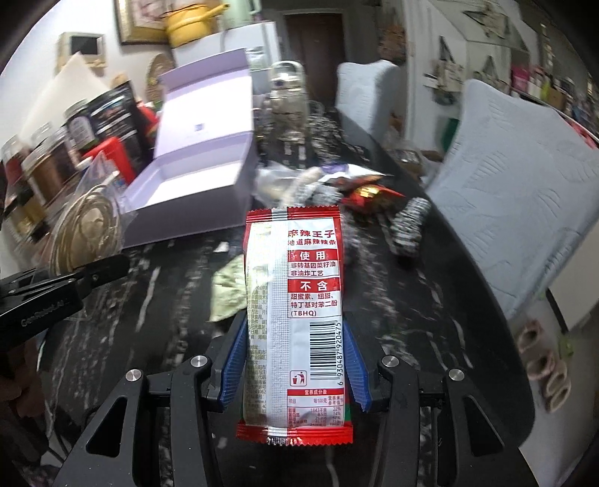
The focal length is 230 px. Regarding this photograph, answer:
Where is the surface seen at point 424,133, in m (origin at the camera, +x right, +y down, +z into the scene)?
(1.195, -1.122, 1.672)

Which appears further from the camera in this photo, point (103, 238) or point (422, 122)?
point (422, 122)

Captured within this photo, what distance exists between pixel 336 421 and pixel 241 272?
0.155 m

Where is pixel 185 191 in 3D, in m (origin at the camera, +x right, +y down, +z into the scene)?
(-0.200, -0.116, 0.375)

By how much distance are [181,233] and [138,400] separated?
10.43 inches

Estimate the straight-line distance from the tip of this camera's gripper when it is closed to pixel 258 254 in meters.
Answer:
0.043

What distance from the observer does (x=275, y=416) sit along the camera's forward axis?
92 mm

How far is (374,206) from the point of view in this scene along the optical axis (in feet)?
0.832

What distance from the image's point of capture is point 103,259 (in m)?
0.131

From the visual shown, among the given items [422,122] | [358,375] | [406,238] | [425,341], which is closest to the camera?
[358,375]

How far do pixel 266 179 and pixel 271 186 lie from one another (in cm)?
1.1

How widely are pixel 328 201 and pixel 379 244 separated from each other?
7.8 centimetres

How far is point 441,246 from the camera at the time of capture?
0.726 feet

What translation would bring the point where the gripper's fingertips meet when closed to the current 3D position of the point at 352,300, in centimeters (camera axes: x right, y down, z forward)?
(4.8, 0.3, 6.3)

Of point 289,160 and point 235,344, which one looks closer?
point 235,344

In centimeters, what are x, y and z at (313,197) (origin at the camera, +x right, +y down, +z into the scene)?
(1.6, -5.1, 20.2)

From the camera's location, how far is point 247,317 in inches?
4.50

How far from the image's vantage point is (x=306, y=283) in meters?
0.120

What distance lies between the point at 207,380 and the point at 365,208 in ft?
0.766

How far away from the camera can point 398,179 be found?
1.069ft

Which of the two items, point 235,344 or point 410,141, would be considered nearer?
point 235,344

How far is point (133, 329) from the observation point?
0.624 feet

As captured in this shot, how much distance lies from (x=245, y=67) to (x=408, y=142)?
1.817 metres

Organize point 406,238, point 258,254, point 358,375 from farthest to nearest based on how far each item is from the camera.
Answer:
point 406,238
point 258,254
point 358,375

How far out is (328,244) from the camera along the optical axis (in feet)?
0.423

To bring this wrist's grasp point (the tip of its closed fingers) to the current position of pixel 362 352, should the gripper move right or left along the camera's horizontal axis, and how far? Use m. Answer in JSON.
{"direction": "right", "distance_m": 0.026}

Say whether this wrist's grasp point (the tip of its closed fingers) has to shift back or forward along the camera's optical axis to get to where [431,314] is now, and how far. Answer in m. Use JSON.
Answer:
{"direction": "forward", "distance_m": 0.040}
